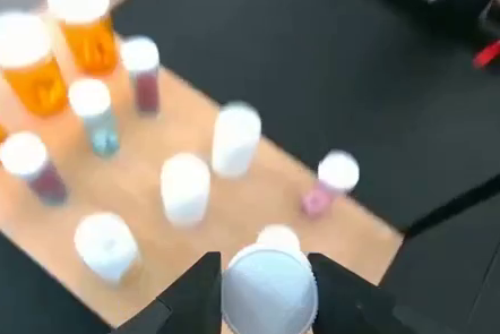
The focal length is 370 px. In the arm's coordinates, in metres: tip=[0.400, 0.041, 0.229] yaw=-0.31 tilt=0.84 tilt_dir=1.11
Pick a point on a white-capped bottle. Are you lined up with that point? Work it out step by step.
White-capped bottle: at (270, 294)
Spot straight below the gripper: (265, 268)
Error right in the picture ≈ -0.003 m
Error up in the picture ≈ -0.011 m
Picture right, in the arm's axes = (cos(yaw), sin(yaw)) = (cos(-0.31), sin(-0.31)) = (0.952, -0.305)
Picture up, in the arm's axes = (-sin(yaw), cos(yaw)) = (0.305, 0.952)
Move = error right × picture right + error up × picture up = -0.003 × (0.952, -0.305) + (-0.011) × (0.305, 0.952) = (-0.006, -0.010) m
New position = tip + move = (0.400, 0.041) + (-0.006, -0.010) = (0.394, 0.031) m
Length of the move = √((-0.006)² + (-0.010)²) = 0.012 m
Lined up (within 0.02 m)? 0.012 < 0.02, so yes
